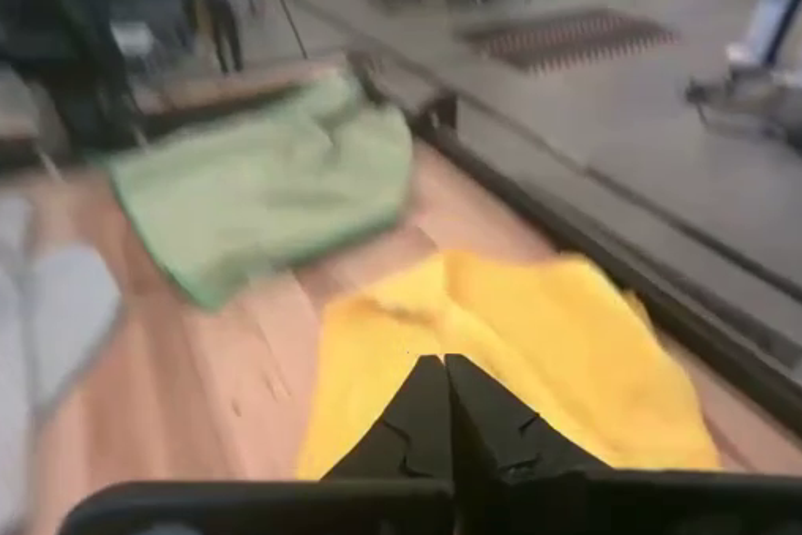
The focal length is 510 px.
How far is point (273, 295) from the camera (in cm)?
42.8
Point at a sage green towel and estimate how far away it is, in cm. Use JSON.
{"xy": [262, 190], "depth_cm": 55.5}
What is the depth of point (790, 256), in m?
1.77
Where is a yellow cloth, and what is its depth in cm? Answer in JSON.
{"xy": [539, 321], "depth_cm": 39.8}
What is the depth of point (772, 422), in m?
0.33
